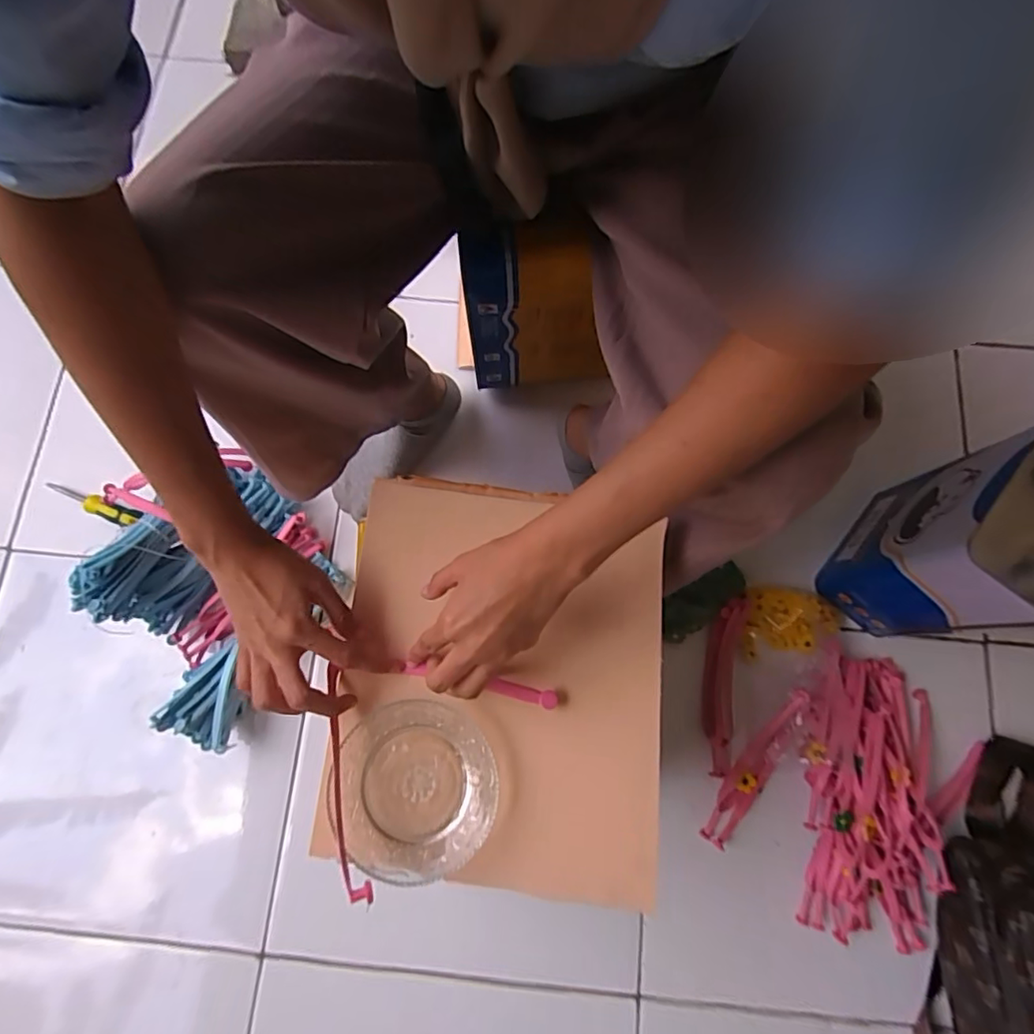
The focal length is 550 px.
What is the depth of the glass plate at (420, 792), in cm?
39.1
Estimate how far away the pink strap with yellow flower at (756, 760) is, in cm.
59.8
